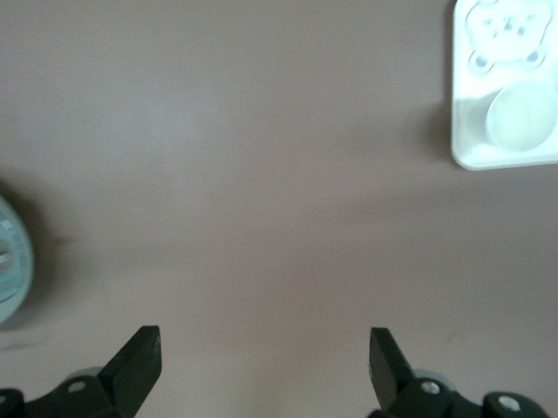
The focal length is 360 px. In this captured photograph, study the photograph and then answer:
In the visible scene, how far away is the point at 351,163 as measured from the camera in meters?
0.473

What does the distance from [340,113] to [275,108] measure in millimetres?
83

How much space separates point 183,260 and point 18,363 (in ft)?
1.078

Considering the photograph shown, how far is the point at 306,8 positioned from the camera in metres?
0.434

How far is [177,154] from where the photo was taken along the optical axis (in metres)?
0.482

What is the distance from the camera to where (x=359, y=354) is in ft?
1.756

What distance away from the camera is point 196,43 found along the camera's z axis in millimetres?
449

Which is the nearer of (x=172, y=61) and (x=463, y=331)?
(x=172, y=61)

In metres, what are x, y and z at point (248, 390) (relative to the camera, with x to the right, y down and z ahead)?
(-0.049, 0.287, 0.559)

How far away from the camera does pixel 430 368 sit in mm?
534

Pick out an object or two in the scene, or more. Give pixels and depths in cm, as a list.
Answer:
- tray [468,144]: 45.5 cm

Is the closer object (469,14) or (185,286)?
(469,14)

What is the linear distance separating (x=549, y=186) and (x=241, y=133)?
16.48 inches

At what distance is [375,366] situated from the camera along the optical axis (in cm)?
13.8

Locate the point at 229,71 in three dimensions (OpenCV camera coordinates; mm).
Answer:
(-62, -175, 455)

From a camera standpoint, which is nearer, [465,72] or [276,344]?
[465,72]

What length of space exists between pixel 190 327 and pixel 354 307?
249 millimetres

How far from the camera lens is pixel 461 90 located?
44.3cm
